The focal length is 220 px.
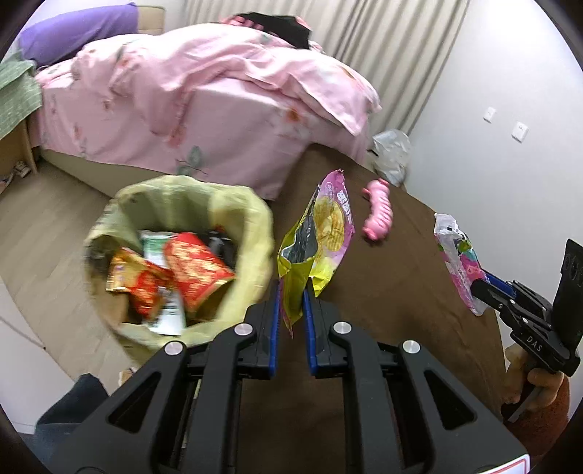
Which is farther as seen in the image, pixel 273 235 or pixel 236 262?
pixel 236 262

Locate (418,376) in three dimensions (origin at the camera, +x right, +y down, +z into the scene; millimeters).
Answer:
(40, 44, 50)

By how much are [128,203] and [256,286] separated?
197 mm

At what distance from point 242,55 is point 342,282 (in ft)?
1.826

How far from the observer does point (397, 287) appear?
25.9 centimetres

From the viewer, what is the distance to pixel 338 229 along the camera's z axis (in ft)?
0.514

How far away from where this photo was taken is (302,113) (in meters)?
0.411

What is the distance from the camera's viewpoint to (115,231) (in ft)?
0.652

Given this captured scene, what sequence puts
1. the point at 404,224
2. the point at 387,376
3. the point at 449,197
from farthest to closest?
the point at 449,197
the point at 404,224
the point at 387,376

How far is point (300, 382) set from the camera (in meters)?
0.150

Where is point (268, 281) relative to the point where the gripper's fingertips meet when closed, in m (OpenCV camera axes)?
(-0.019, 0.010, 0.075)

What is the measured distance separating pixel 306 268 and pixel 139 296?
207 millimetres

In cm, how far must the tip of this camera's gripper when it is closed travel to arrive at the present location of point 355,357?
7.3

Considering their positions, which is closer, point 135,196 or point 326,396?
point 326,396

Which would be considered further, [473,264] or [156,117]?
[156,117]

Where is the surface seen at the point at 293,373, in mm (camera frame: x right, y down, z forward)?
(3, 112, 154)

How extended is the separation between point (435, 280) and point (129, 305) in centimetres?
43.1

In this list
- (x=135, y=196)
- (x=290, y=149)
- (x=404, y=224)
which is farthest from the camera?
(x=290, y=149)

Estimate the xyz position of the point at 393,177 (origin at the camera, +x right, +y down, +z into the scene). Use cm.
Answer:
(85.3, -45.8, 165.2)

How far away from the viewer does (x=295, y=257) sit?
0.113m

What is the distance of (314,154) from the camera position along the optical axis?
15.87 inches

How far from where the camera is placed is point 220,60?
0.395 meters

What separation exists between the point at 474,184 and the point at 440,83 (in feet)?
4.117

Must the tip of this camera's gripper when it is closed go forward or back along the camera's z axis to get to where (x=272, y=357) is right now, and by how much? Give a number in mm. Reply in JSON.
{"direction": "back", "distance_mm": 63}

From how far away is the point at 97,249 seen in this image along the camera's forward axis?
181 mm

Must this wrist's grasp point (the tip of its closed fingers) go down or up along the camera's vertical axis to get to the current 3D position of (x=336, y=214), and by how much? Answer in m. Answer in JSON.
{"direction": "up", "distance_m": 0.048}

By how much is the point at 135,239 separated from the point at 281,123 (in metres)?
0.354
